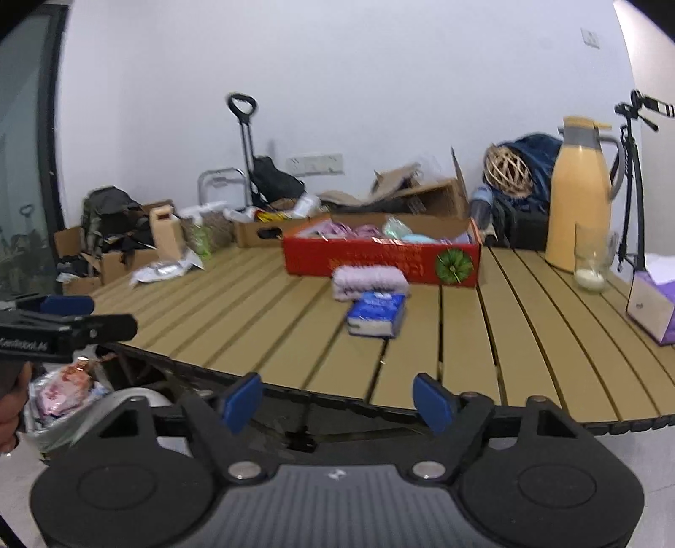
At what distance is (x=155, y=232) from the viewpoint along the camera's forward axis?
2.307 ft

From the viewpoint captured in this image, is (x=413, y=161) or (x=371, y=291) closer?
(x=371, y=291)

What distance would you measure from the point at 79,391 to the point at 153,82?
1.649 meters

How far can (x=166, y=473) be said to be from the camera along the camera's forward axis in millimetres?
47

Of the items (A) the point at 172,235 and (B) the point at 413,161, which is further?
(B) the point at 413,161

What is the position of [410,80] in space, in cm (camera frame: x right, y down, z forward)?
(27.6, -86.9, 96.9)

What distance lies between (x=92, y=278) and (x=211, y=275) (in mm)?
990

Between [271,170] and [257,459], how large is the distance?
1173 mm

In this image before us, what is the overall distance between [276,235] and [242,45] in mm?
1111

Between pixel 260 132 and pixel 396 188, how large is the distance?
777mm

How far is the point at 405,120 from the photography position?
104.9 centimetres

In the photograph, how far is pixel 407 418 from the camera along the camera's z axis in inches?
9.17

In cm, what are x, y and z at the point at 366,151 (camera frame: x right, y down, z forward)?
(11.0, -61.0, 114.9)

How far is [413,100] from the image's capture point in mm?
1003

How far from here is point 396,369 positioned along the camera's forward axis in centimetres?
28.7

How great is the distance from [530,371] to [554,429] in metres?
0.224

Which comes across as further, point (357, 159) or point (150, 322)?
point (357, 159)

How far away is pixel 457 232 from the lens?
0.612 meters

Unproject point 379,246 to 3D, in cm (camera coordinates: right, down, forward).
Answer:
(5.9, -8.6, 46.1)

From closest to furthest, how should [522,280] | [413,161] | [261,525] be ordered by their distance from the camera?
[261,525] → [522,280] → [413,161]

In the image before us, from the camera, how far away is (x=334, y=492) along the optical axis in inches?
1.90

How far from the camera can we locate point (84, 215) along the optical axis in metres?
1.288

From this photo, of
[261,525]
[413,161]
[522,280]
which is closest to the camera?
[261,525]
